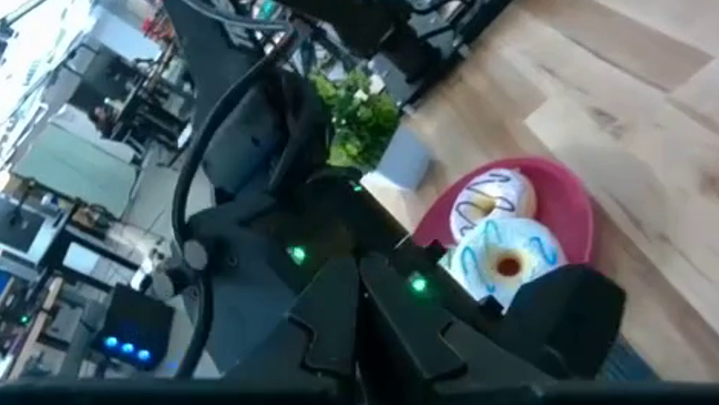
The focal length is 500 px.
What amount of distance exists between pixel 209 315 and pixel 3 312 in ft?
14.72

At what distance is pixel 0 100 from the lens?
14.397 ft

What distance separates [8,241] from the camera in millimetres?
3866

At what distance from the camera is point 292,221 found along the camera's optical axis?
0.754ft

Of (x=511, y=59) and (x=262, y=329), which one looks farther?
(x=511, y=59)

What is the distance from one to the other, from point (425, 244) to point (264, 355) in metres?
0.46

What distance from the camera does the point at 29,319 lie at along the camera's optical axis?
354.4cm

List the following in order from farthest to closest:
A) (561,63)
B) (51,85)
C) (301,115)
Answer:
(51,85) → (561,63) → (301,115)

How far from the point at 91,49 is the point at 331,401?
604.6cm

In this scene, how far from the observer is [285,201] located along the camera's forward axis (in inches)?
9.67

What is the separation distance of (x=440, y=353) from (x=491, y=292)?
34.4 centimetres

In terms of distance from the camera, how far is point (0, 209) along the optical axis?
12.798ft

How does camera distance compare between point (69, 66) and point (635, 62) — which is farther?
point (69, 66)

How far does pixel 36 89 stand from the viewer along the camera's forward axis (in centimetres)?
468.4

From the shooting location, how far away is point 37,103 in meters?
4.73

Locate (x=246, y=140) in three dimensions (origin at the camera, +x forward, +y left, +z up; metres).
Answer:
(0.266, 0.062, 0.034)

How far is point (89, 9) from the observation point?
4948mm

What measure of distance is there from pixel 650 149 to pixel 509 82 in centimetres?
21.4

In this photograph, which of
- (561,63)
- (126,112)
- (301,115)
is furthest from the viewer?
(126,112)

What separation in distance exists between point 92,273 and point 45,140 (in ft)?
5.38

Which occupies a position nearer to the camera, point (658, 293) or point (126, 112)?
point (658, 293)

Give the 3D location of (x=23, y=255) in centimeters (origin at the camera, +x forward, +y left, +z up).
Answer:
(387.6, 279.0, -44.1)

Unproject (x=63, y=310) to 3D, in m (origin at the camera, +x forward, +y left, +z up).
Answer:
(3.681, 2.312, -0.845)
